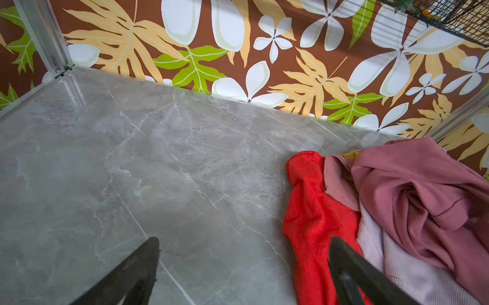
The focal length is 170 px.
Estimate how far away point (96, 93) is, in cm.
35.9
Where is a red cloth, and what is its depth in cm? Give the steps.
Location: (318, 218)
Endpoints: (282, 229), (357, 227)
Apparent size = √((357 − 282)² + (229 − 227)²) = 75 px
True size ≈ 10.3 cm
Distance = focal length × true size / apparent size = 170 × 10.3 / 75 = 23.3 cm
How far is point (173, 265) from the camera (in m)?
0.21
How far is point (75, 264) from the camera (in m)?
0.19
